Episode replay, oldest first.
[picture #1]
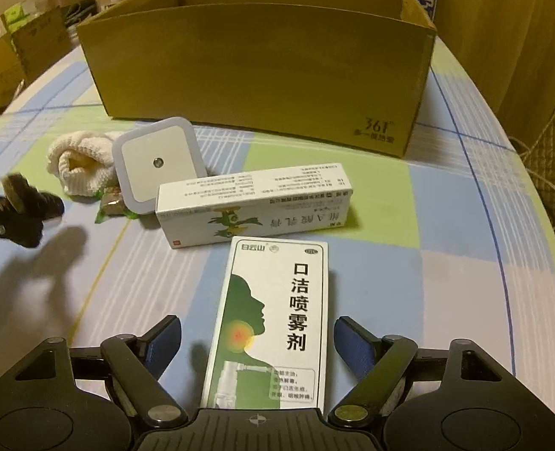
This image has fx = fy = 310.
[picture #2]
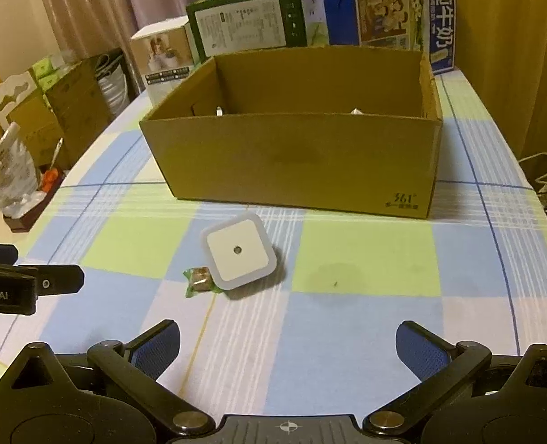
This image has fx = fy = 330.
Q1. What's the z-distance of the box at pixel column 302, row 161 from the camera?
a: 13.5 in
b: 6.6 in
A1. a

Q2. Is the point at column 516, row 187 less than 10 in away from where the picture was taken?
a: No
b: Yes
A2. a

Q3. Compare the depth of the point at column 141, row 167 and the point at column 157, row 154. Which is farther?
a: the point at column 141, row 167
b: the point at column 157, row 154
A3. a

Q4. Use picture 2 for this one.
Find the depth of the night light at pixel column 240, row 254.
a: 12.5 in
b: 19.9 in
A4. a

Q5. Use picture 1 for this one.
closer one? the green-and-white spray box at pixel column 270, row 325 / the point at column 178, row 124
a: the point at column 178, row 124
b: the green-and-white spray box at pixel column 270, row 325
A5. b

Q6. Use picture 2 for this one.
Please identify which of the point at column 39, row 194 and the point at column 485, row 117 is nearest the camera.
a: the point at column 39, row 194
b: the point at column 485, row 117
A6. b

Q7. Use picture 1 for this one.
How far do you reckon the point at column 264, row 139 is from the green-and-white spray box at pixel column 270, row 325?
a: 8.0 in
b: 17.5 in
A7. a

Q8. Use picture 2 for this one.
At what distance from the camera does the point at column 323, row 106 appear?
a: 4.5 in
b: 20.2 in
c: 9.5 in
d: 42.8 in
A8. b

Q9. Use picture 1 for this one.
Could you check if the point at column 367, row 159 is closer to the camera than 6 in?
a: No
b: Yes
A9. a

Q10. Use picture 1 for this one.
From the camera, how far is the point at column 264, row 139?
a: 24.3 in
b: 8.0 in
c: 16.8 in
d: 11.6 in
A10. d

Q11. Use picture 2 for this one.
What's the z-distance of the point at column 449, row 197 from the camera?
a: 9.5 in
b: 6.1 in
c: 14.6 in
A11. c

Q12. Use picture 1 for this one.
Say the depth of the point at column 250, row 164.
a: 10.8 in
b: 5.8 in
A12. a

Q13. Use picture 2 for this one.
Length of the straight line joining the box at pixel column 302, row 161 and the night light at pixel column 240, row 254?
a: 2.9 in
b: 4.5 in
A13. b

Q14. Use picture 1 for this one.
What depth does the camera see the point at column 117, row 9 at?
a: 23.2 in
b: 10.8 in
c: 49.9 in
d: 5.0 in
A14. b

